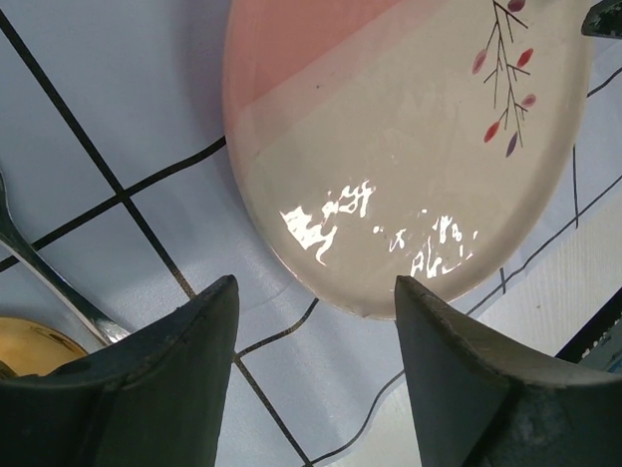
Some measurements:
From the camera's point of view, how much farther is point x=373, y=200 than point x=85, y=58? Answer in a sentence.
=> Point x=373, y=200 is farther by 64 millimetres.
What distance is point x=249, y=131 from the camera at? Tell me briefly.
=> Close to 146 millimetres.
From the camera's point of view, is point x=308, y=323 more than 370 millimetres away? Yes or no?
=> No
